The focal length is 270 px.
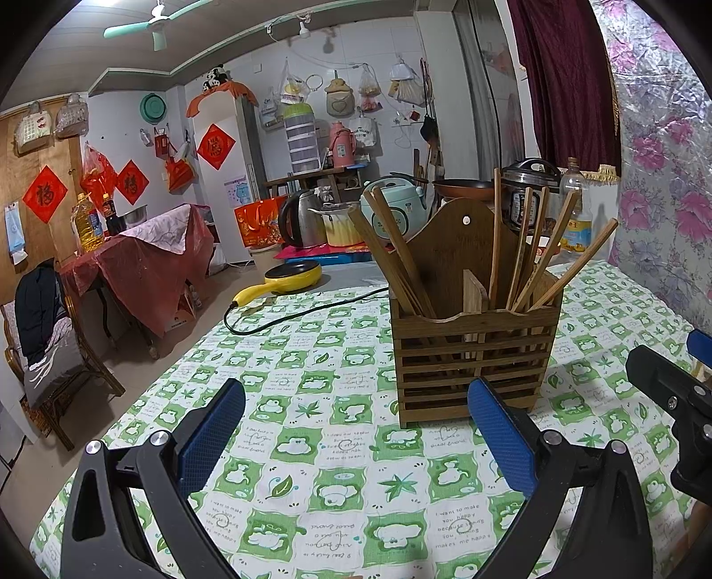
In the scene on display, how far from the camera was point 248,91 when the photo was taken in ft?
5.886

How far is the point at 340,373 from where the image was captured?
331 mm

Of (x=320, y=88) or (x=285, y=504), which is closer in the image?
(x=285, y=504)

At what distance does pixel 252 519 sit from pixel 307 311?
0.398 metres

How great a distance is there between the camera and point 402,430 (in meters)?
0.239

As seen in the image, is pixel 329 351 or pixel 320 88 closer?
pixel 329 351

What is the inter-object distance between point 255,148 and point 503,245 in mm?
2547

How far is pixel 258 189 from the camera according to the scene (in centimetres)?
220.1

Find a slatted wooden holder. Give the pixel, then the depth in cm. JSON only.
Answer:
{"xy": [472, 356], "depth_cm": 20.8}

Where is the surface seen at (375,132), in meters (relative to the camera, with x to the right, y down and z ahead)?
(0.150, -1.452, 1.991)

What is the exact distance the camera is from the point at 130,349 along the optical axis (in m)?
1.441

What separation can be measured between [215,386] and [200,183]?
2.830m

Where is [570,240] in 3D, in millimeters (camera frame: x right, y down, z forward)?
(594, -177, 577)

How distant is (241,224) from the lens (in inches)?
75.69

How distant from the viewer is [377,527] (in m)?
0.151

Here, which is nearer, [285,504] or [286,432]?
[285,504]

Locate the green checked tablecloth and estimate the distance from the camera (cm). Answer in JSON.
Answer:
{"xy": [338, 428], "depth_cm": 25.0}

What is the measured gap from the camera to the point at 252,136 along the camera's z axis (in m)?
2.032

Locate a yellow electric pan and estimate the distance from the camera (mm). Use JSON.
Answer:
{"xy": [289, 276], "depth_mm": 647}

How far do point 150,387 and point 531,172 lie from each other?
1.168 metres
